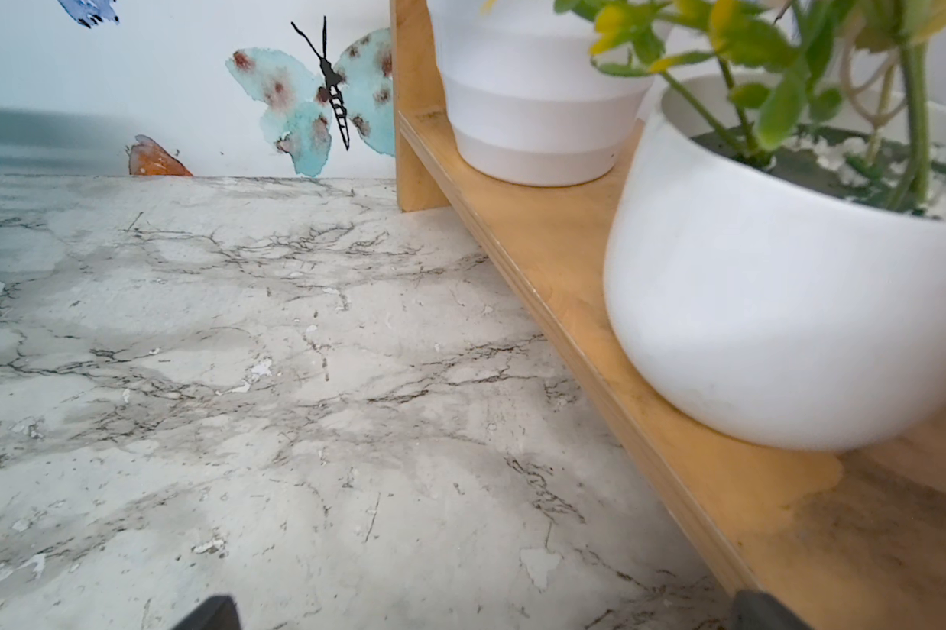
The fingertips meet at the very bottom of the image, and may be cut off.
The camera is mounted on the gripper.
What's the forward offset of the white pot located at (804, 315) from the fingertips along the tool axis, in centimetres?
4.6 centimetres
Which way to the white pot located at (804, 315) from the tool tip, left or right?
right
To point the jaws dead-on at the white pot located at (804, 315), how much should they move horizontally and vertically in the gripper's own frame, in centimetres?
right 7.5 centimetres, then up 3.9 centimetres
